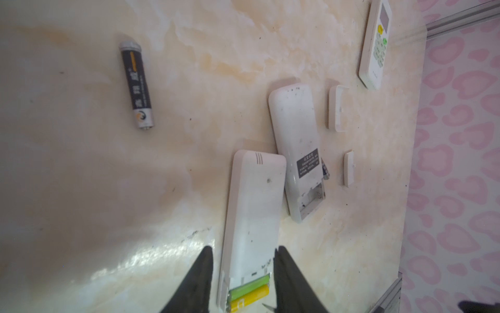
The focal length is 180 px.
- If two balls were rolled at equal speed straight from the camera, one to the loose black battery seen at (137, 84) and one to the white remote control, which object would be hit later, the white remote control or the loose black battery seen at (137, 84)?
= the white remote control
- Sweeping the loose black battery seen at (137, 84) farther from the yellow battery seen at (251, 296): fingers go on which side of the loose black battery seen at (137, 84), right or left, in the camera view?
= right
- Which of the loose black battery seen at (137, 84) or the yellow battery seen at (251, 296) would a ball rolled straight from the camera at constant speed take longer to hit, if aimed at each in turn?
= the yellow battery
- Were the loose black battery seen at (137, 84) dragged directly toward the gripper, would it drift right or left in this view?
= right
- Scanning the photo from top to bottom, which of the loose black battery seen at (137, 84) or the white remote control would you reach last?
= the white remote control
